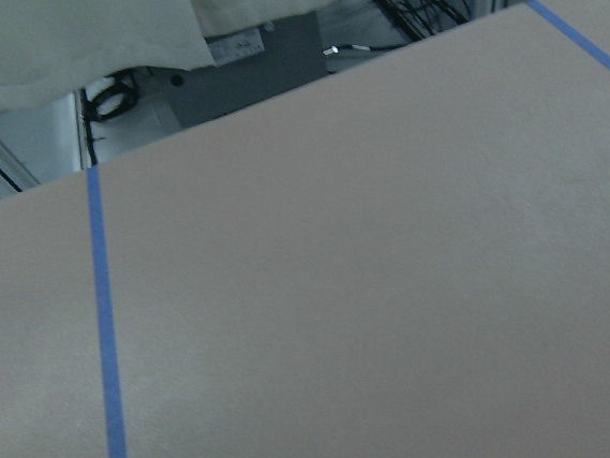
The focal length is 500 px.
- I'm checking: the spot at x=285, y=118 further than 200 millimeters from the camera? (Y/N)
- Y.
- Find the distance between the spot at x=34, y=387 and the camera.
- 308 millimeters.
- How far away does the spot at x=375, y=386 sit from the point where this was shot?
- 268 millimeters.
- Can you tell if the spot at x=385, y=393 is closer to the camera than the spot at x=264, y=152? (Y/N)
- Y.
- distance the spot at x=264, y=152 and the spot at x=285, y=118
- 38 millimeters.
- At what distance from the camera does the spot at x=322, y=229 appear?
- 335 millimeters.
